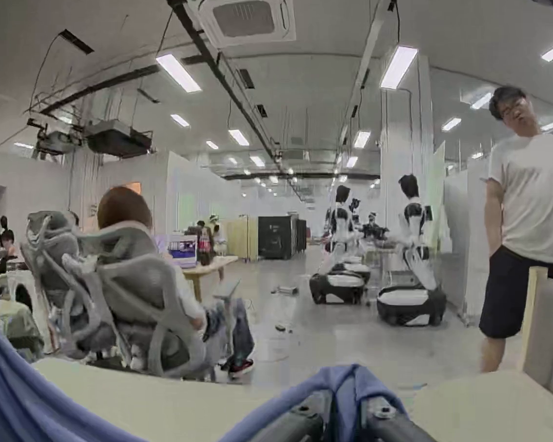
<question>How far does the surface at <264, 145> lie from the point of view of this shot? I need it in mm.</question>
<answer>about 7579 mm</answer>
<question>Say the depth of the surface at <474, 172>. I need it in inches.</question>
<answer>about 88.9 in</answer>
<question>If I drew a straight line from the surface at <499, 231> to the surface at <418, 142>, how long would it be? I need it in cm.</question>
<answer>about 473.7 cm</answer>
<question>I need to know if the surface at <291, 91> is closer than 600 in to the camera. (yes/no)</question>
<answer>yes</answer>
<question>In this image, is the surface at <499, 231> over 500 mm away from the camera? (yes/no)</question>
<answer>yes</answer>
